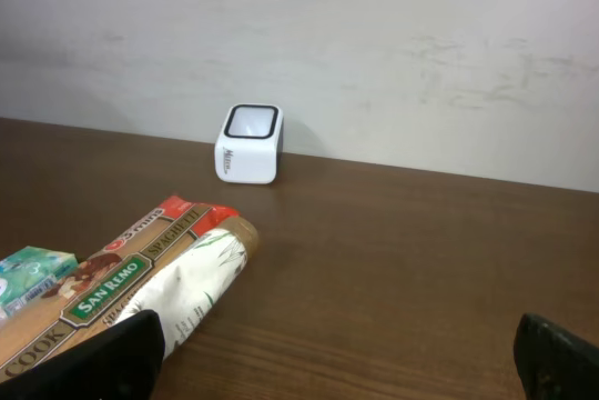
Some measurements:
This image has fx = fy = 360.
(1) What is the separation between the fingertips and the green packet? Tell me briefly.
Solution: 299 millimeters away.
